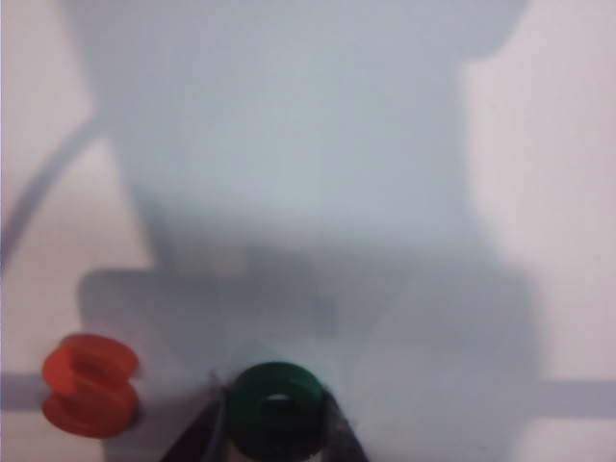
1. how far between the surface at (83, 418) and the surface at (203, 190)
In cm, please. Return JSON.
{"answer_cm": 6.0}
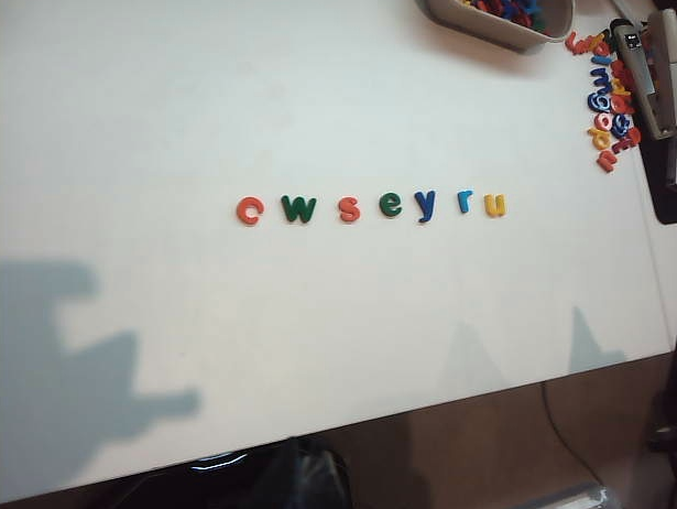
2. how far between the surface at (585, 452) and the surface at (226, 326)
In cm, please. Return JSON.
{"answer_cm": 142.5}
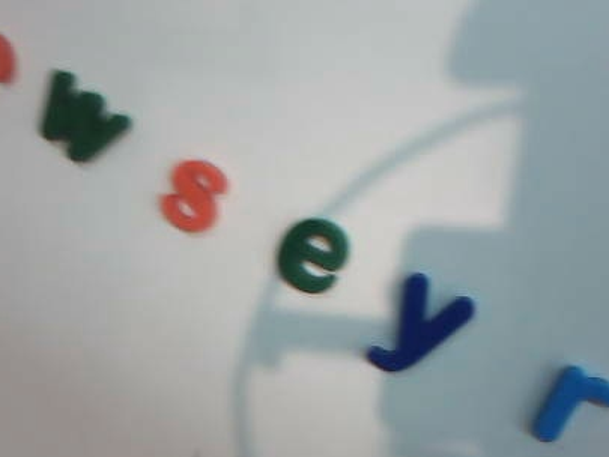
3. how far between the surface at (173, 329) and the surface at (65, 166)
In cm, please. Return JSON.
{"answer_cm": 7.1}
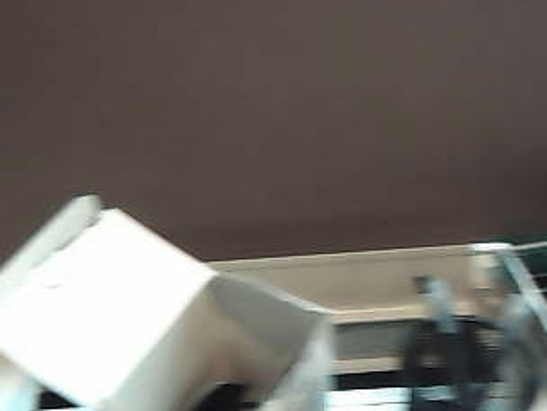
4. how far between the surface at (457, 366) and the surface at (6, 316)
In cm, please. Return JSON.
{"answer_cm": 29.4}
